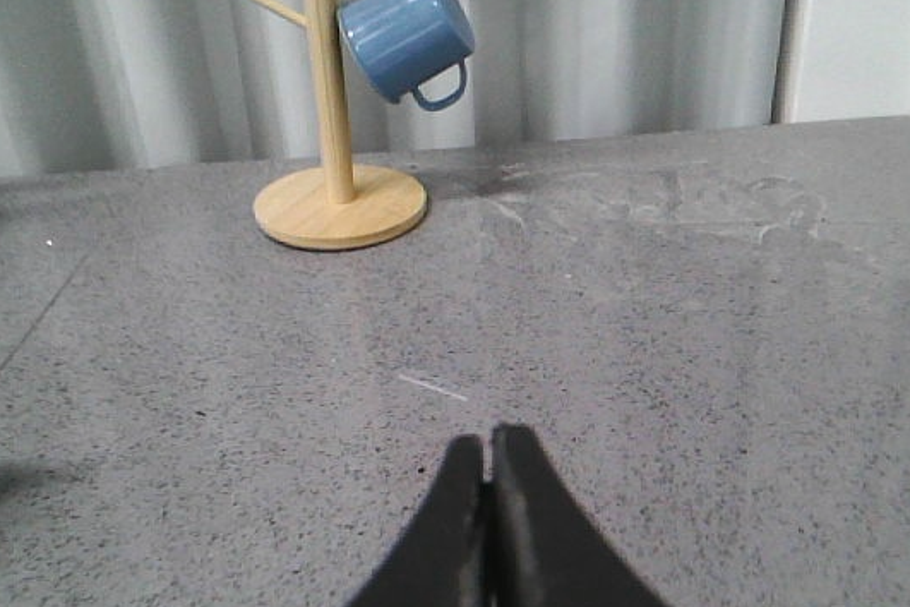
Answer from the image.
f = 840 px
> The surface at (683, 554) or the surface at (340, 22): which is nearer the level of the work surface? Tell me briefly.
The surface at (683, 554) is lower.
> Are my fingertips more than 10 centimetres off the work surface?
Yep.
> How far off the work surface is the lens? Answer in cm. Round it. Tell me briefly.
The camera is at 25 centimetres.
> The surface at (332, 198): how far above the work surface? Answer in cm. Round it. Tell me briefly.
It's 2 centimetres up.
